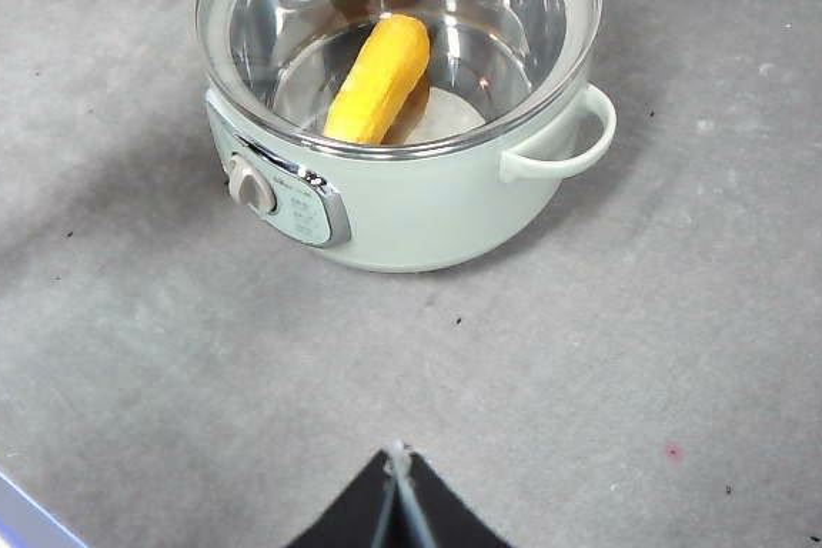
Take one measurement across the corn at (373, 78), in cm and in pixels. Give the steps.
True size ~ 4.2 cm
Edges: (352, 67), (409, 97)
Size in the image = sqrt((409 - 352)**2 + (97 - 67)**2) = 64 px
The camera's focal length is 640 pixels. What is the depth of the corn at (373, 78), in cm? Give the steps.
Depth = focal length * true size / size in the image = 640 * 4.2 / 64 = 42.0 cm
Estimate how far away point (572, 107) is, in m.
0.367
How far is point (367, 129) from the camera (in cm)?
40.8
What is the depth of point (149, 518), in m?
0.400
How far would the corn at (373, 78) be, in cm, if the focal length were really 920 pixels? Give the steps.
Depth = focal length * true size / size in the image = 920 * 4.2 / 64 = 60.4 cm
